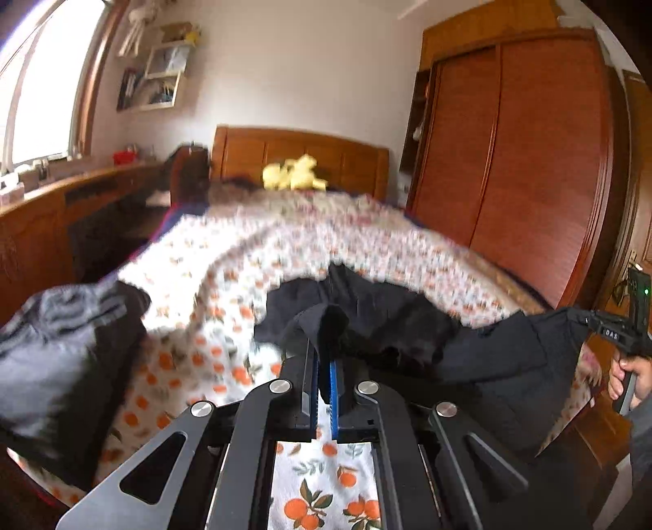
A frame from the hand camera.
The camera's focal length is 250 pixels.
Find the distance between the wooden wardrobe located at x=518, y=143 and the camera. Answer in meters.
Roughly 0.846 meters.
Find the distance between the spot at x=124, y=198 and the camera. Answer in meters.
Roughly 1.137 meters.
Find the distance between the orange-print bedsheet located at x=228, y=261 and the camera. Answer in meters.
Roughly 0.701 meters.
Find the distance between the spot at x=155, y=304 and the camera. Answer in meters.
Roughly 0.480 meters.
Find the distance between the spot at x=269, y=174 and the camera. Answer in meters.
Roughly 1.701 meters.
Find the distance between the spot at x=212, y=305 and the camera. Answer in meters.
Roughly 0.517 meters.
